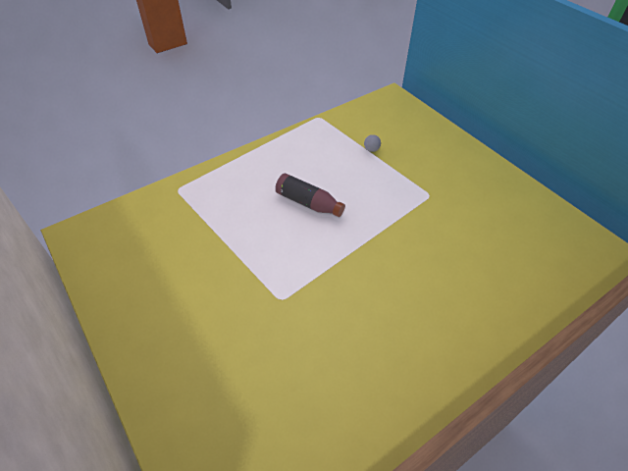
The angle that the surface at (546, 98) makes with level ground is 90 deg.
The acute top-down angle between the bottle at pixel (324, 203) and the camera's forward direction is 58 deg.
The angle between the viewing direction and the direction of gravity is 40 deg.
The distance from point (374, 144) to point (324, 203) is 23.2 cm.
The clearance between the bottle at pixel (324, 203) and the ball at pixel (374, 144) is 18.8 cm.
